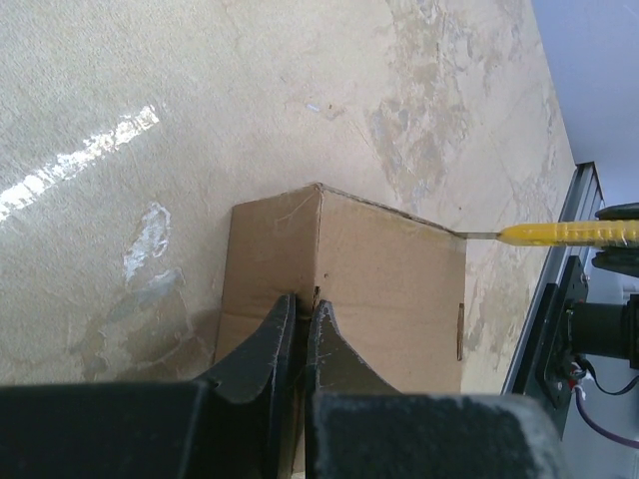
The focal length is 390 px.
(1) distance camera point (584, 441)
Solution: About 52.6 centimeters.
(2) camera to point (172, 171) distance pls
Solution: About 16.5 centimeters.
(3) What is the depth value of point (274, 178)?
Solution: About 20.2 centimeters.
(4) Estimate depth: point (461, 206).
Solution: About 33.6 centimeters.
(5) Which is nearer to the camera, would you say: point (227, 237) or point (375, 158)?
Solution: Point (227, 237).
(6) How far is point (513, 97) from where the picture was taken?
Solution: About 42.9 centimeters.
(7) Estimate the real-world distance between point (584, 441) and point (172, 171).
Solution: About 63.0 centimeters.
